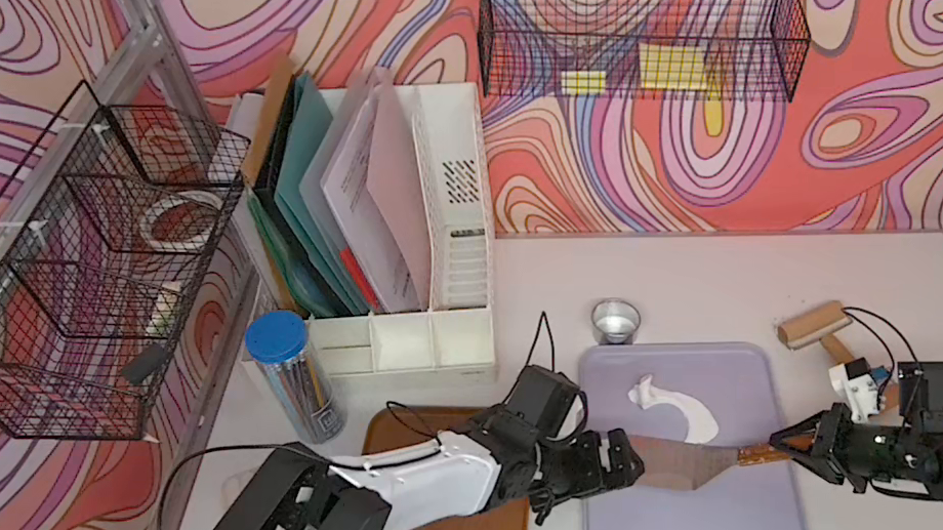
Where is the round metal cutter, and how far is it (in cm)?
(614, 319), 111.2 cm
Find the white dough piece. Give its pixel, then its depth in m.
(696, 426), 0.992 m
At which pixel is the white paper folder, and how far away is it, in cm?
(372, 189), 85.9 cm
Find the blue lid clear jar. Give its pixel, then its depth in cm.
(299, 382), 89.3 cm
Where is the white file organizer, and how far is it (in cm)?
(450, 338), 105.4 cm
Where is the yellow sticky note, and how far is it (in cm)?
(661, 66), 91.7 cm
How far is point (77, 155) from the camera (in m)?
0.784
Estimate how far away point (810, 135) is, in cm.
113.1
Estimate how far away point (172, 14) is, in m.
0.963
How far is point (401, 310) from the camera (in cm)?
103.9
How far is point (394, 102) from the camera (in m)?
1.049
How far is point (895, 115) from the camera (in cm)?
109.9
